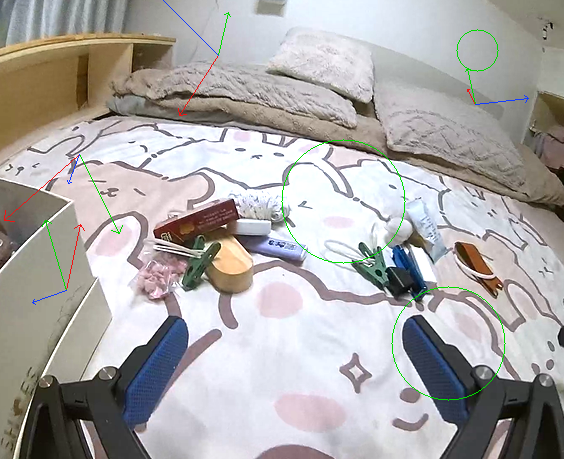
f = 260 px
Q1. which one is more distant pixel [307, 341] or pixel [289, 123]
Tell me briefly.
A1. Pixel [289, 123] is the farther one.

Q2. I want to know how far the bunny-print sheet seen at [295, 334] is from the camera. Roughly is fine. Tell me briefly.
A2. Its depth is about 0.20 metres.

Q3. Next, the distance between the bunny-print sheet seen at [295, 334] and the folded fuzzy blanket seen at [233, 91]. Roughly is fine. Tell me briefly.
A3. Best guess: 0.72 metres.

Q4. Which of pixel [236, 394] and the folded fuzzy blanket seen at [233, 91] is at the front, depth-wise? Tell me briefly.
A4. It looks like pixel [236, 394] is nearer.

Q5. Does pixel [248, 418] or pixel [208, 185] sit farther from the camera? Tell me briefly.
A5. Pixel [208, 185] sits farther back.

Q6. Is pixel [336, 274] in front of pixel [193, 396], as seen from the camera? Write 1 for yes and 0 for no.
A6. 0

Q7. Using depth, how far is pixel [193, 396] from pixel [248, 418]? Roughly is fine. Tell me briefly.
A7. Around 0.04 metres.

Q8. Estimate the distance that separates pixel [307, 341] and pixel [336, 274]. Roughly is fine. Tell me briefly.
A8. Roughly 0.09 metres.

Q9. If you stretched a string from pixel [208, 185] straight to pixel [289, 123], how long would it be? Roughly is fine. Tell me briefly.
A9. Roughly 0.41 metres.

